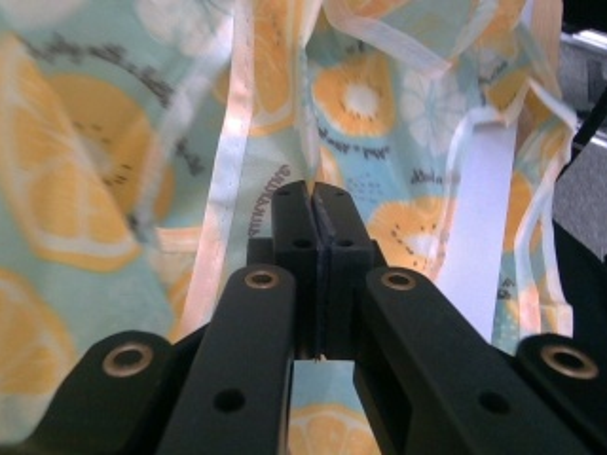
Q: Taking depth into account, what's the distance between point (399,391) and point (283,198)? Use mm. Format: JSON
A: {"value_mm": 58}
Q: distance camera point (422,194)
Use mm. Format: JSON
A: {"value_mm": 189}
Q: Estimate the camera's range to point (533,107). Use mm. Format: JSON
A: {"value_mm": 205}
Q: Camera-to-point (399,391) range? Use mm. Format: JSON
A: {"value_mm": 69}
